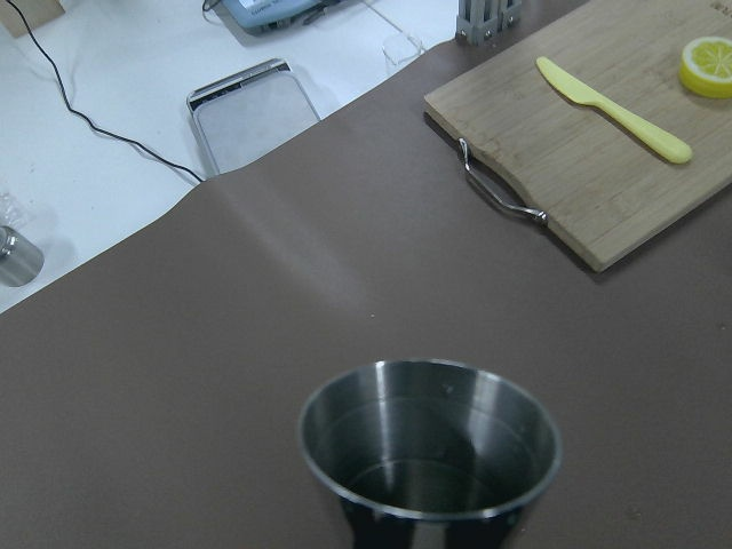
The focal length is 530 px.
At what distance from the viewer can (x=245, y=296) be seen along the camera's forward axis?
460 millimetres

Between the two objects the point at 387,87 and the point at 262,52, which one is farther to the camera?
the point at 262,52

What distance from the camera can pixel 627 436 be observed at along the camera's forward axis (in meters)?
0.37

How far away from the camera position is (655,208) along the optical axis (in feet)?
1.43

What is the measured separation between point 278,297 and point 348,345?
7.7cm

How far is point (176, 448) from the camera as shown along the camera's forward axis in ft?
1.32

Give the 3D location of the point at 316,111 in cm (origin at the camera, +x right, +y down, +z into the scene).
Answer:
(-6.2, -20.3, 65.1)

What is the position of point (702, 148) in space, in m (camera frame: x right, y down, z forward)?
(0.290, -0.112, 0.458)

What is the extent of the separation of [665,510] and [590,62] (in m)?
0.40

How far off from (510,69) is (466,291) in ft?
0.80

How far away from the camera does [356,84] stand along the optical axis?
2.359 ft

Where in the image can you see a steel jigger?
(429, 442)

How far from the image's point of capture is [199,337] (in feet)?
1.46

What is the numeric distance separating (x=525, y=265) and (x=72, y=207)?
0.56 m

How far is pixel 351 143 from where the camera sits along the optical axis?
528mm

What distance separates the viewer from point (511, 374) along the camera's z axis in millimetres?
400

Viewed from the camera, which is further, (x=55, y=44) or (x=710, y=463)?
(x=55, y=44)

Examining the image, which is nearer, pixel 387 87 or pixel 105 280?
pixel 105 280
